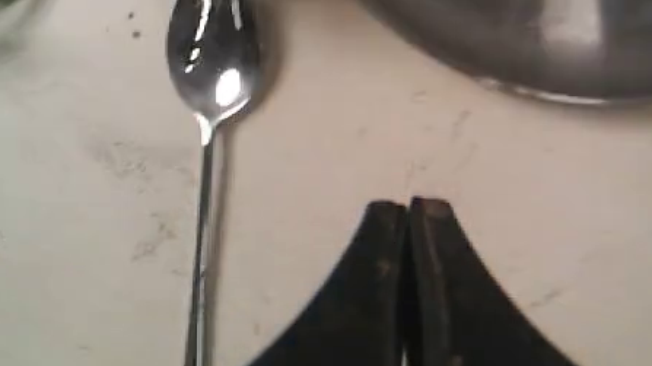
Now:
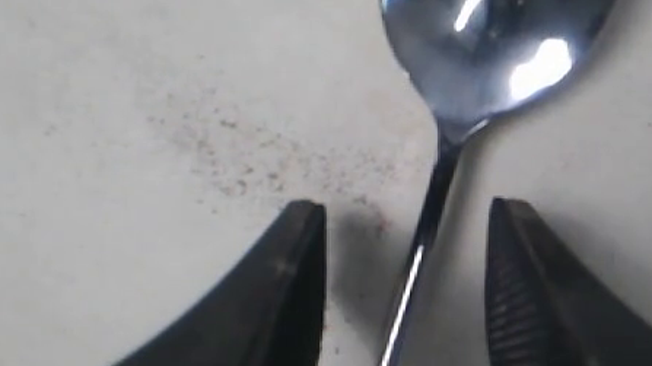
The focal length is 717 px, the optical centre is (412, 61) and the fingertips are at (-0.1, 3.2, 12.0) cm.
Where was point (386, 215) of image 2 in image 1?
[193, 174]
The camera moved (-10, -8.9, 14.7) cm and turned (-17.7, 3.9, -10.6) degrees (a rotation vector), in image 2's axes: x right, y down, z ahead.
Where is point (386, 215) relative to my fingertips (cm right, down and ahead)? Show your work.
In image 1: (193, 174)
Lens distortion: small
With the camera's turn undone = (193, 174) rotated by (17.7, -3.9, 10.6) degrees = (139, -97)
Disparity in y = -97 − 215 = -312 px
Pixels from centre = -97 − 61 = -158 px
Depth = (focal length × move down − pixels from centre × move ahead) / disparity = (717 × (-8.9) − (-158) × 14.7) / (-312) = (-6381.3 − (-2322.6)) / (-312) = -4058.7 / (-312) = 13.0 cm
Right of the camera = (x − centre x) × depth / focal length = (386 − 412) × 13.0 / 717 = -0.5 cm
Down from the camera = (y − centre y) × depth / focal length = (215 − 61) × 13.0 / 717 = 2.8 cm
Offset = (right, down, depth) − fingertips = (-0.5, 2.8, 13.0) − (-0.1, 3.2, 12.0) = (-0.4, -0.4, 1.0) cm
Is that point where the fingertips would close? maybe
